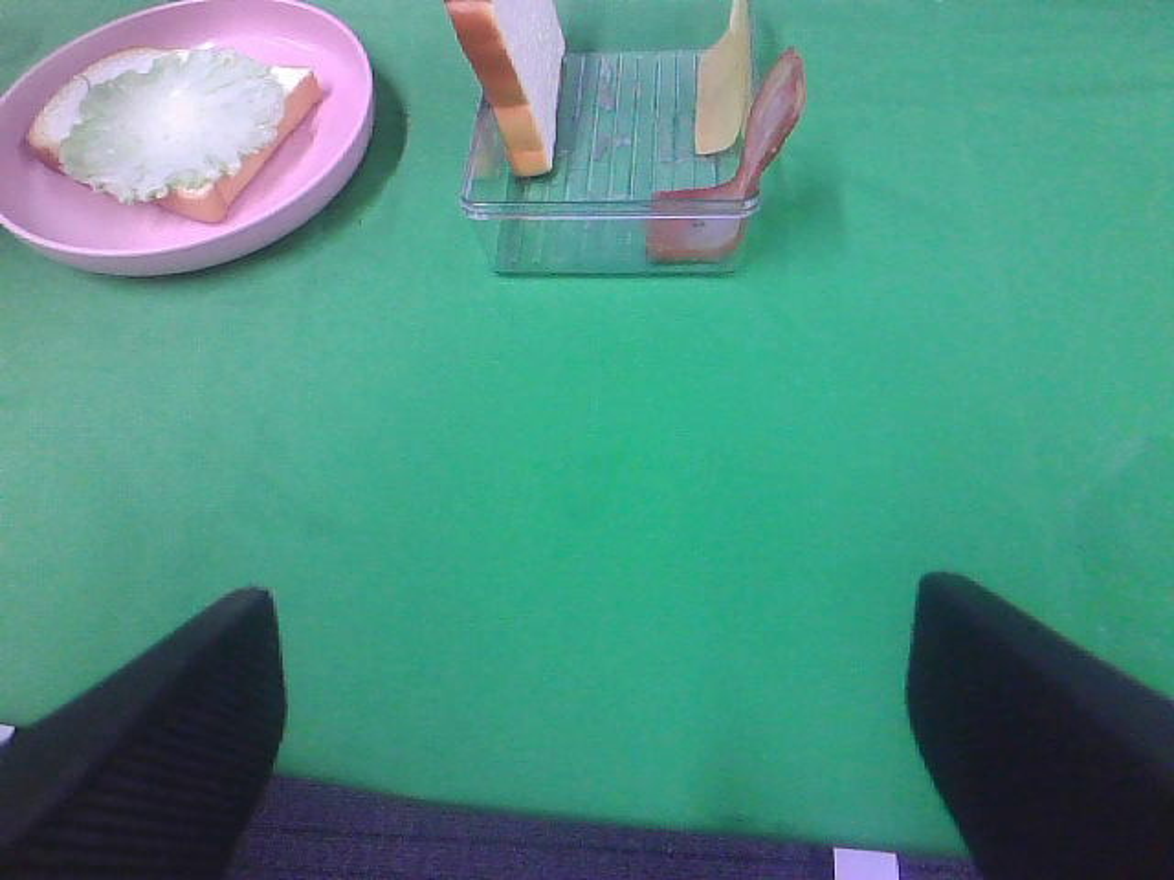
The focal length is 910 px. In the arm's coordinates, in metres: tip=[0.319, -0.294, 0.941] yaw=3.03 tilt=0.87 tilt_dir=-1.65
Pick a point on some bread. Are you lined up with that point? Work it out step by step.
Bread: at (510, 37)
Spot straight below the gripper: (598, 808)
Offset right in the image: about -0.035 m
Offset up in the image: about 0.319 m
Image right, in the arm's axes = (cos(yaw), sin(yaw)) = (cos(3.03), sin(3.03)) = (-0.994, 0.111)
Image up, in the arm's axes = (-sin(yaw), cos(yaw)) = (-0.111, -0.994)
Move = offset right * image right + offset up * image up = -0.035 * (-0.994, 0.111) + 0.319 * (-0.111, -0.994) = (-0.001, -0.321) m
Target = tip + move = (0.319, -0.294) + (-0.001, -0.321) = (0.318, -0.615) m
Distance to move = sqrt((-0.001)^2 + (-0.321)^2) = 0.321 m
Lined up (within 0.02 m)? 0.321 >= 0.02, so no
